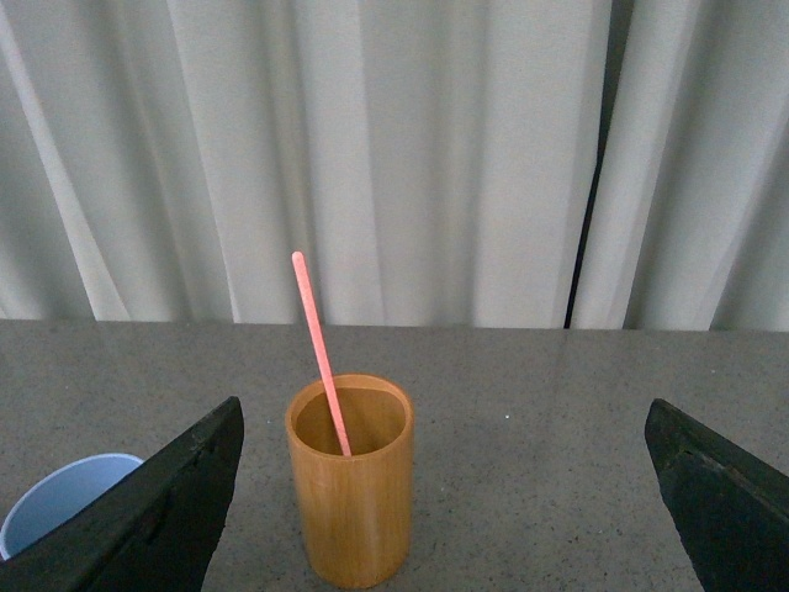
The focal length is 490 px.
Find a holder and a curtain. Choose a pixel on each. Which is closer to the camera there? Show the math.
Holder: at (353, 487), depth ≈ 28.7 cm
Curtain: at (594, 185), depth ≈ 55.8 cm
Comparison: 28.7 < 55.8
Closer to the camera: holder
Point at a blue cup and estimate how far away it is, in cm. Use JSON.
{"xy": [56, 500], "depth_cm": 29.7}
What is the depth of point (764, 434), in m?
0.466
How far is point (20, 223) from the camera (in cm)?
61.6
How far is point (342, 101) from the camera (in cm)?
49.2
